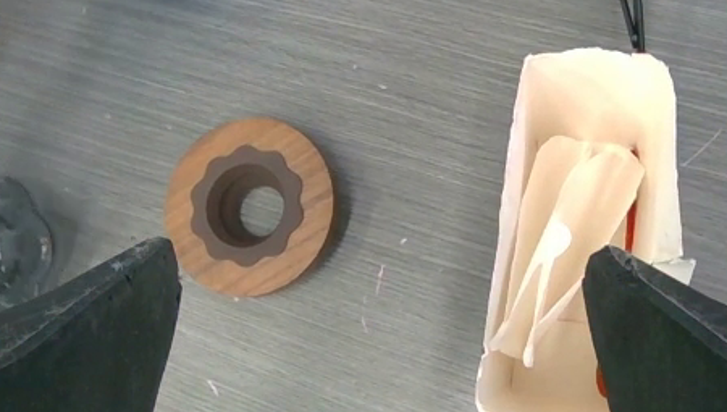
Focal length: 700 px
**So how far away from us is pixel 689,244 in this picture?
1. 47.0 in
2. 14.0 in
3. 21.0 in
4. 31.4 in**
2

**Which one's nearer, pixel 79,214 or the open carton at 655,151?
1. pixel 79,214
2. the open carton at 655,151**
2

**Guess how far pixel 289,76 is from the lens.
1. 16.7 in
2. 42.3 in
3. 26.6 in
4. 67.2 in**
1

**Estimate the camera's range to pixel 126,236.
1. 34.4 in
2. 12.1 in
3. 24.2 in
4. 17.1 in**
4

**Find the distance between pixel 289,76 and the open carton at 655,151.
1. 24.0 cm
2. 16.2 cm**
1

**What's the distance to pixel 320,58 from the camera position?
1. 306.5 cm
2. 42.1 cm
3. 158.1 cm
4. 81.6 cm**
2

